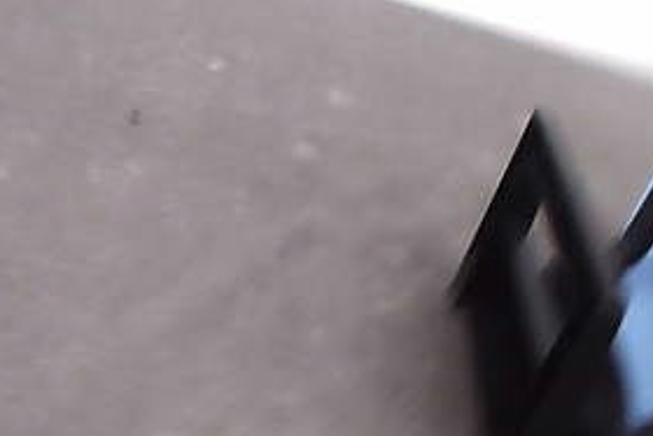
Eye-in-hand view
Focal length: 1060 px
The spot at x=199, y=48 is 0.0 inches above the tabletop.
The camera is 8.0 inches above the tabletop.
